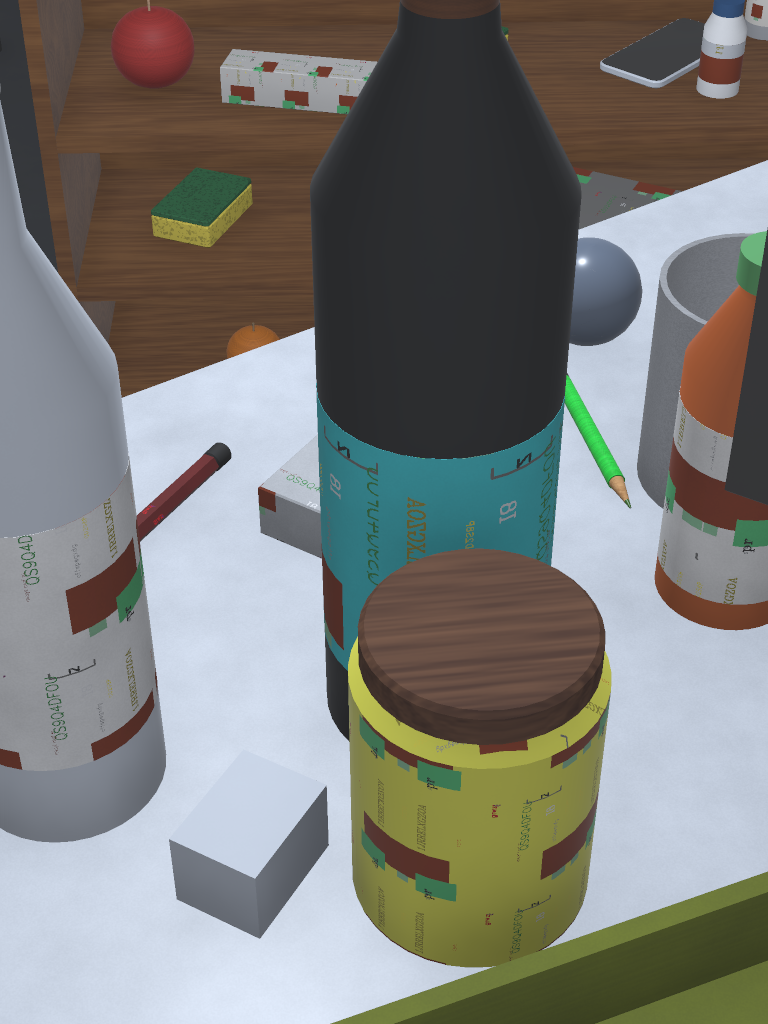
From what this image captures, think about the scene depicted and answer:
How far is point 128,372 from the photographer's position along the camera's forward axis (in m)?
1.89

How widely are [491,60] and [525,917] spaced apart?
280mm

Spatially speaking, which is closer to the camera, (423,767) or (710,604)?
(423,767)

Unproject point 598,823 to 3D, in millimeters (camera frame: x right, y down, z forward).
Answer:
(82, 119, 627)

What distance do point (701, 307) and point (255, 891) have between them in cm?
36.6

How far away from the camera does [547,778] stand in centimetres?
51.5

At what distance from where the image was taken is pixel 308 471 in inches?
29.56

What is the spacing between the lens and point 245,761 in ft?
1.99

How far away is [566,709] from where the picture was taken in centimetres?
50.7

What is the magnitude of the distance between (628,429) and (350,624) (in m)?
0.26

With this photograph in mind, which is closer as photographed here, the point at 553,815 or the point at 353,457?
the point at 553,815

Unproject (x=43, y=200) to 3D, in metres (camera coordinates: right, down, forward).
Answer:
(-0.464, -0.424, 2.242)

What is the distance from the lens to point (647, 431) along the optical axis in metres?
0.77

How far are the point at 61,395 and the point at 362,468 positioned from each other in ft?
0.36

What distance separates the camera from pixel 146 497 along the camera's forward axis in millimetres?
781

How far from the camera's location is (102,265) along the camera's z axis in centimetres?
174.8

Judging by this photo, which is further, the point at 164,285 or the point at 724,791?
the point at 164,285
